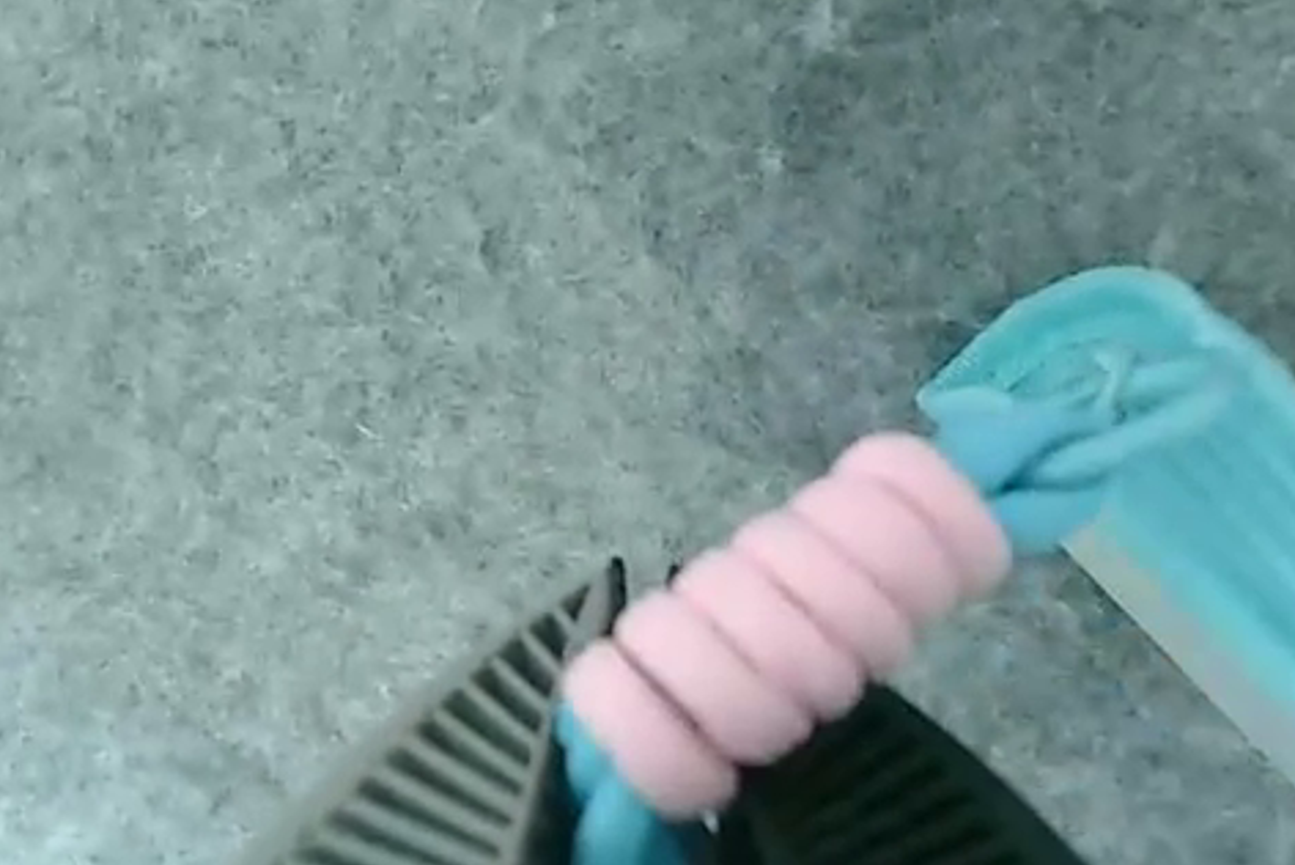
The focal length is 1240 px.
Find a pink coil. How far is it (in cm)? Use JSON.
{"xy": [720, 671], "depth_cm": 9.5}
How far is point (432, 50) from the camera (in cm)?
22.7
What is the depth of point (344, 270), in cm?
23.1
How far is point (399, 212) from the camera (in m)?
0.23
